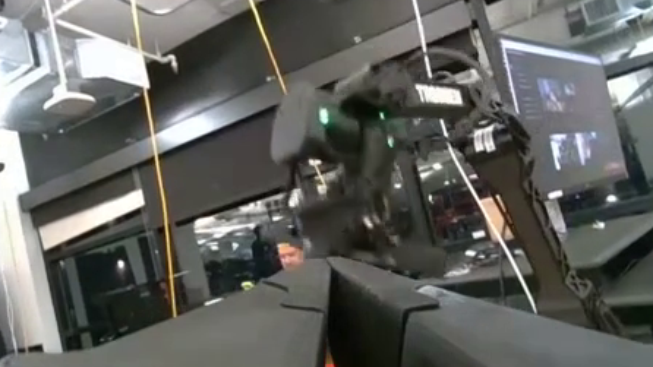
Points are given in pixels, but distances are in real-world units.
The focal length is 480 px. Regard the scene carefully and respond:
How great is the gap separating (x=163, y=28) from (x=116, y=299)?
5.794ft

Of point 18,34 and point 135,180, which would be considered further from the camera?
point 135,180

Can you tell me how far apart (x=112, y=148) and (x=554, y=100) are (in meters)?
2.774

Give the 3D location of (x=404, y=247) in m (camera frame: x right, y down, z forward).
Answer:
(0.068, 0.057, 0.424)

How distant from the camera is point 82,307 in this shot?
10.194ft

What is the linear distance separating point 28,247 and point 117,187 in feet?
2.599

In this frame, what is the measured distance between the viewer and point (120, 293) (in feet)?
9.892

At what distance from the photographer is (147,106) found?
2.969 meters

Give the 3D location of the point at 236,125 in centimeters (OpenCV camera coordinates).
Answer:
(-54.3, -34.9, 280.8)

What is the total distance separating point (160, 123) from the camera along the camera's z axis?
9.664 feet

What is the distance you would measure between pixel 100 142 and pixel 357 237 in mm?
3102

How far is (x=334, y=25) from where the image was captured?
103.82 inches

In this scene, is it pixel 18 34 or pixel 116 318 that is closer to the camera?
pixel 18 34

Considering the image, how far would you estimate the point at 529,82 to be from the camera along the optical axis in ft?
3.218

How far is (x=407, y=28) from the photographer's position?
2.514 m

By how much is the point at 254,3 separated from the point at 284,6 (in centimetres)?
19.2

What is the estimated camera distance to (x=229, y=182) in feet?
9.234

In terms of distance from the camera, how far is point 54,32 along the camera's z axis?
2.231m

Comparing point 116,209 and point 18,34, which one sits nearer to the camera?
point 18,34

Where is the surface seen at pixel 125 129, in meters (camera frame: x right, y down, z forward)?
(-1.330, -0.358, 3.025)

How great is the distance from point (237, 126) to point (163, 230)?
2.727 ft
